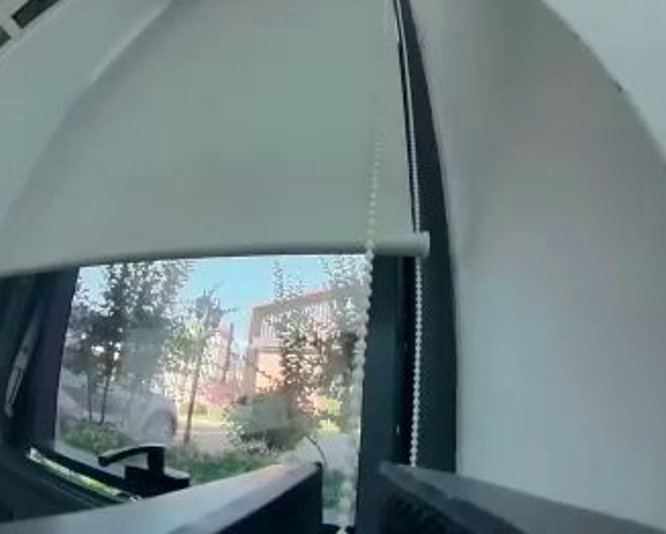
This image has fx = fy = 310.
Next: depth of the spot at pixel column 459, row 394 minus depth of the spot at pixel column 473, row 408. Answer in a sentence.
Taking the spot at pixel column 473, row 408 as the reference, the spot at pixel column 459, row 394 is farther away by 0.031 metres.
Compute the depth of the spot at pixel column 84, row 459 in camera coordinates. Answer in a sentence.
Measured from the camera, the spot at pixel column 84, row 459 is 0.386 metres away.
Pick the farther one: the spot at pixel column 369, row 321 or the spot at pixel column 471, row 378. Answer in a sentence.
From the camera's viewpoint, the farther of the spot at pixel column 369, row 321 and the spot at pixel column 471, row 378 is the spot at pixel column 369, row 321.
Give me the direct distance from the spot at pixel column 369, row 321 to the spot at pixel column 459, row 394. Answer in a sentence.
The spot at pixel column 459, row 394 lies at a distance from the spot at pixel column 369, row 321 of about 0.118 metres.
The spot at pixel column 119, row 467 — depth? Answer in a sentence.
Measured from the camera, the spot at pixel column 119, row 467 is 0.368 metres away.
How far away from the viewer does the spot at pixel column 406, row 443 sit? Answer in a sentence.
From the lens, the spot at pixel column 406, row 443 is about 0.251 metres away.
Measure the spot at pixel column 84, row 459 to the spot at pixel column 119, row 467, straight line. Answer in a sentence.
distance from the spot at pixel column 84, row 459 to the spot at pixel column 119, row 467 is roughly 0.095 metres
